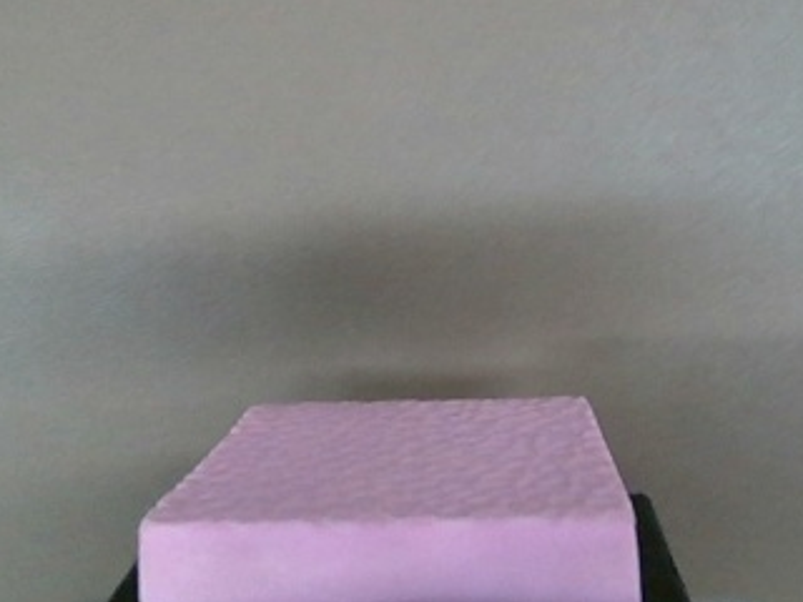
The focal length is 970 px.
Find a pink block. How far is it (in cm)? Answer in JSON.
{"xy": [390, 588], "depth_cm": 11.3}
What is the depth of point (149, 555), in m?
0.117
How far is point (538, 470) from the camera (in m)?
0.133
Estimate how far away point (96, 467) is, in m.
0.247
